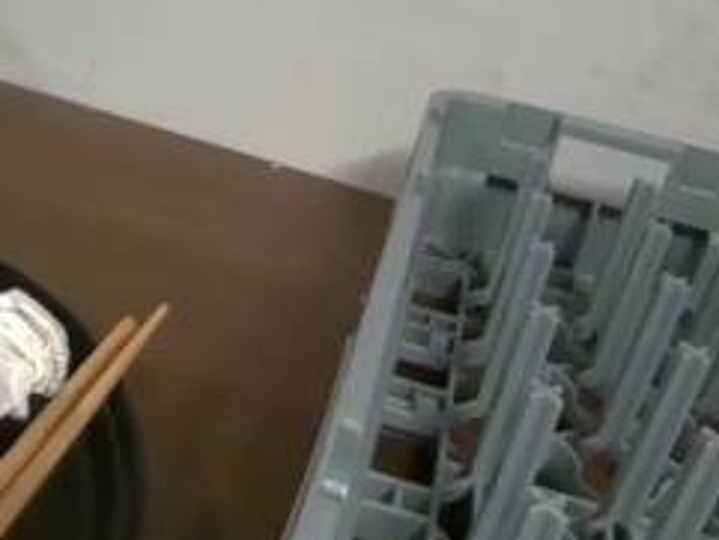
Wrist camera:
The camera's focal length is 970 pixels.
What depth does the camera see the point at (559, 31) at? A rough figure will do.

about 59 centimetres

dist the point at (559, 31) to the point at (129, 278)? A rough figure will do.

about 29 centimetres

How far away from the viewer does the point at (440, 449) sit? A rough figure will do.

about 40 centimetres

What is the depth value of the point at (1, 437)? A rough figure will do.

about 36 centimetres

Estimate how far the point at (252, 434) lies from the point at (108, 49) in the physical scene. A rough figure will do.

about 37 centimetres

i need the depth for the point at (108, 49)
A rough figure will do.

about 67 centimetres

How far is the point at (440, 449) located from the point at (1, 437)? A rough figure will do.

about 17 centimetres

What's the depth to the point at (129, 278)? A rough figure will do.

about 50 centimetres

